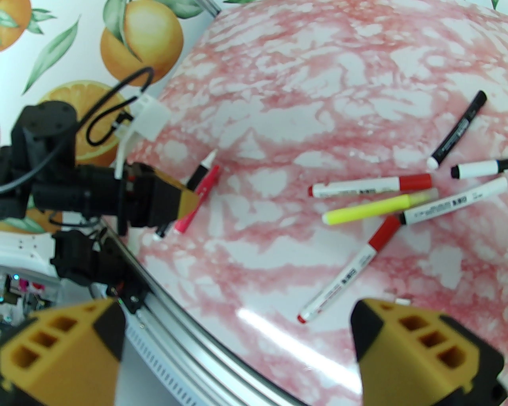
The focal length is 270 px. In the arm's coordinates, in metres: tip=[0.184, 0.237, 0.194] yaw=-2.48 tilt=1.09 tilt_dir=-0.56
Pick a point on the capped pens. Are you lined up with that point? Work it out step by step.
Capped pens: at (371, 186)
Where the gripper would land if lowered vertically: (346, 315)
Gap right in the picture ≈ 0.050 m
Gap up in the picture ≈ 0.126 m
Picture right, in the arm's axes = (cos(yaw), sin(yaw)) = (cos(-2.48), sin(-2.48)) = (-0.789, -0.614)
Picture up, in the arm's axes = (-sin(yaw), cos(yaw)) = (0.614, -0.789)
Move = gap right × picture right + gap up × picture up = 0.050 × (-0.789, -0.614) + 0.126 × (0.614, -0.789) = (0.038, -0.130) m
Goal = tip + move = (0.184, 0.237) + (0.038, -0.130) = (0.222, 0.107) m
Distance to move = √(0.038² + (-0.130)²) = 0.135 m
Lined up (within 0.02 m)? 0.135 ≥ 0.02, so no
